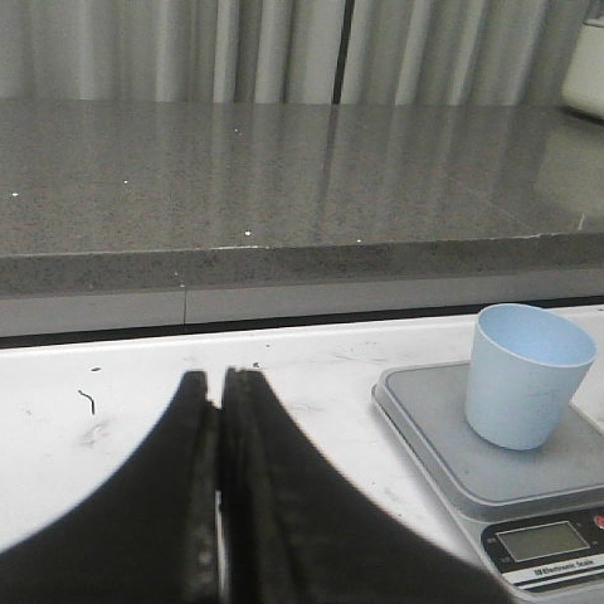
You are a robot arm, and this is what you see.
Which way sideways should the scale at (542, 512) move so that it sits halfway across the photo horizontally? left
To move the cup at (525, 386) onto the spot where the scale at (542, 512) is, which way and how far in camera left/right, up/down and forward/back? 1.3 cm right / 8.4 cm down / 0.4 cm forward
